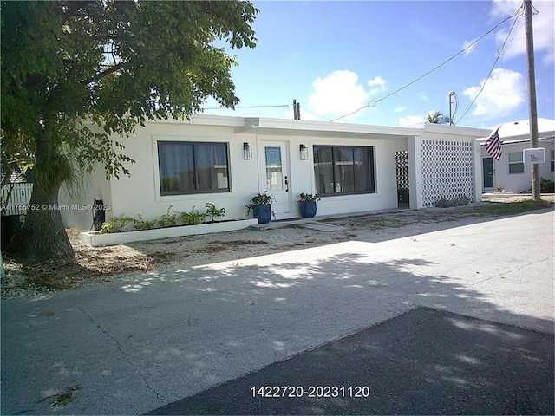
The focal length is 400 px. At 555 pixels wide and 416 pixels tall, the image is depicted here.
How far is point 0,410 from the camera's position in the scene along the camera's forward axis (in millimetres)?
2643

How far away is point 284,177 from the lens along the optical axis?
43.3ft

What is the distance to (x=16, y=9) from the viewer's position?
471cm

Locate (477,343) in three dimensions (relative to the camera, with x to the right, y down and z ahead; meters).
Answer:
(1.66, 1.12, 3.32)

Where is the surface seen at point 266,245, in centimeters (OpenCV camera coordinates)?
(-24, 82, 871)

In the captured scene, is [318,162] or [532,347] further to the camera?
[318,162]

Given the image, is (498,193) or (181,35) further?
(498,193)

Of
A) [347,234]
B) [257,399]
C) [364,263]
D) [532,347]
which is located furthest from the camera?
[347,234]

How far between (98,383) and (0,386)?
0.74 m

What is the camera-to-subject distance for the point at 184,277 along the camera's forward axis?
613cm

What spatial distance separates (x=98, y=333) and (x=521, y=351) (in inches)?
148

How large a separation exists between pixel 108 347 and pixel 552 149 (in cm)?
2500

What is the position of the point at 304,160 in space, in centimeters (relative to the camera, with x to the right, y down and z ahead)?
(92, -159, 1352)

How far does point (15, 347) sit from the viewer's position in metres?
3.63

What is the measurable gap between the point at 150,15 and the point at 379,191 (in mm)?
11964

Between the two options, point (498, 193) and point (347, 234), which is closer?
point (347, 234)

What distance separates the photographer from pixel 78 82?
6.45 m

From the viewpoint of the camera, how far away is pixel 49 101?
250 inches

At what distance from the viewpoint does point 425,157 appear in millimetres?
15773

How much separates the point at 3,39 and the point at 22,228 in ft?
13.0

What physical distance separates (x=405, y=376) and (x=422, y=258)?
4.18 metres

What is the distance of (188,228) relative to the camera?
10523 mm

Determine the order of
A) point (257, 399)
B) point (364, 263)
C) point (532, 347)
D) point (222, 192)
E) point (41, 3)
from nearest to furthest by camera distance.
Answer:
point (257, 399), point (532, 347), point (41, 3), point (364, 263), point (222, 192)
